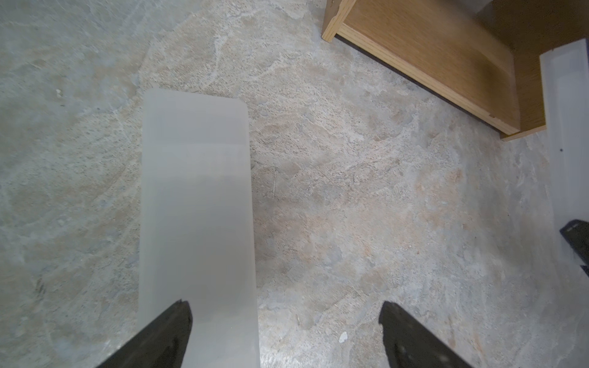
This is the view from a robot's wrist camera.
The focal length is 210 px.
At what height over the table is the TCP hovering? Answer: The drop is 6.8 cm.
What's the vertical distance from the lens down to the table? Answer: It's 16.4 cm up.
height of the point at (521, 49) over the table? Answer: It's 3.3 cm up.
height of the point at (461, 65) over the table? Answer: It's 2.5 cm up.
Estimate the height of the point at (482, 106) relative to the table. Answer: It's 2.2 cm up.
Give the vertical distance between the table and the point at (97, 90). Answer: It's 0.0 cm up.
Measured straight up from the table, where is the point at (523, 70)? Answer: It's 3.3 cm up.
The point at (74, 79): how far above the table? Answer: It's 0.0 cm up.
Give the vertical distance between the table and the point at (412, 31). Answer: It's 2.4 cm up.
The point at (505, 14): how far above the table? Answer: Its height is 1.7 cm.
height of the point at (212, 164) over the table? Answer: It's 2.3 cm up.
